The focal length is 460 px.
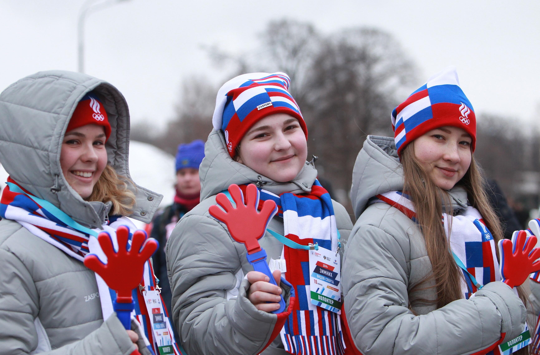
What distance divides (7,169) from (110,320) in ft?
2.61

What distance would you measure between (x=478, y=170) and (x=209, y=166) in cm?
140

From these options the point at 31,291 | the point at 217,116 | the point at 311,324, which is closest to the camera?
the point at 31,291

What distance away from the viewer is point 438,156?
216 cm

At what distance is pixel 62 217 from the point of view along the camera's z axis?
181 centimetres

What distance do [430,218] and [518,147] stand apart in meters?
40.1

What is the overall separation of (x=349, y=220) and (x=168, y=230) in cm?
228

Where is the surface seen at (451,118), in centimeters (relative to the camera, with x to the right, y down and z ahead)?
(83, -27, 213)

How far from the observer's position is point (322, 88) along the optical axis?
848 inches

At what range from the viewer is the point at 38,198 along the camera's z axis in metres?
1.85

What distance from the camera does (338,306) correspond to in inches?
83.0

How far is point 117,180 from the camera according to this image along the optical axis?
2.22 meters

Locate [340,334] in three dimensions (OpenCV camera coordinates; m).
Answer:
(0.32, 0.71, 2.10)

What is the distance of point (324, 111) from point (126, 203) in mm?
19215

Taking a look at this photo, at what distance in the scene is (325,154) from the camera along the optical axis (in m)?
19.5

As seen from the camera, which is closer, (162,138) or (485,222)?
(485,222)

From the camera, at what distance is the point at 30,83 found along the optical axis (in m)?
1.87

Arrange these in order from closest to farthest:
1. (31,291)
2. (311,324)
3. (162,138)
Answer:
1. (31,291)
2. (311,324)
3. (162,138)

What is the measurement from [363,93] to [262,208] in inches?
796

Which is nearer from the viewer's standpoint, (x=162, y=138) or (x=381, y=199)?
(x=381, y=199)

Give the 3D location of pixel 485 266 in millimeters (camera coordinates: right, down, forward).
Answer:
(950, 392, 2053)

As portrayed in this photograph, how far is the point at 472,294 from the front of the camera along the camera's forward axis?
1.93 metres

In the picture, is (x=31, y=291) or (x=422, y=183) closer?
(x=31, y=291)
